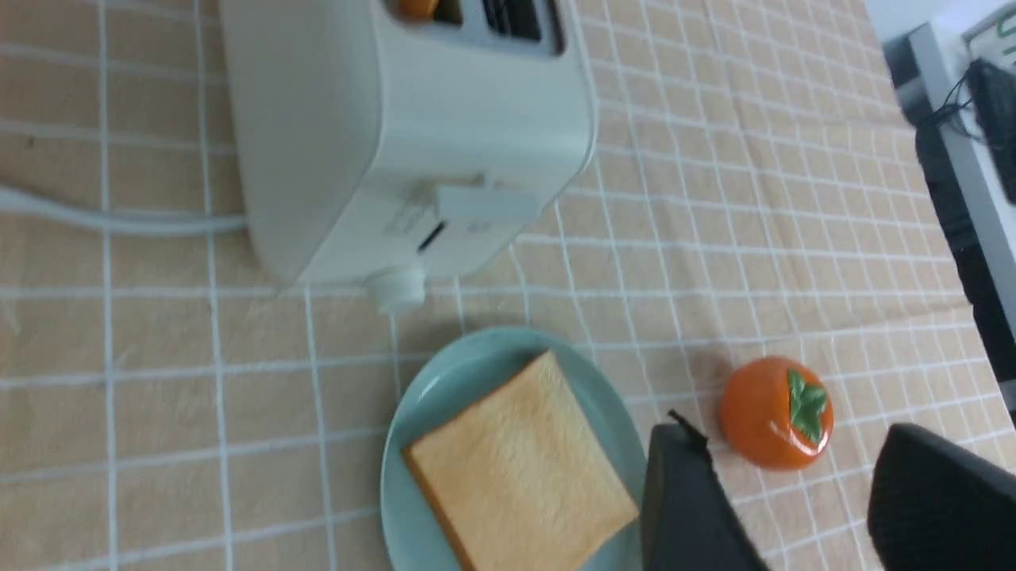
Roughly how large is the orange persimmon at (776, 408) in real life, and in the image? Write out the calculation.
Actual size ≈ 8.0 cm
Opposite edges: (776, 356), (776, 469)
Size in pixels = 469 - 356 = 113 px
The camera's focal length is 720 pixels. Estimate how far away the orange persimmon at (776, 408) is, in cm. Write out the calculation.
Distance from the camera = focal length · actual size / size in pixels = 720 · 8.0 / 113 = 51.0 cm
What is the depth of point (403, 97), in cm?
27.3
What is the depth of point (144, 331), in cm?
35.3
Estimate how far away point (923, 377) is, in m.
0.723
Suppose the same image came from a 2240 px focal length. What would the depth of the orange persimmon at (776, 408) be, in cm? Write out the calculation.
Distance from the camera = focal length · actual size / size in pixels = 2240 · 8.0 / 113 = 158.6 cm
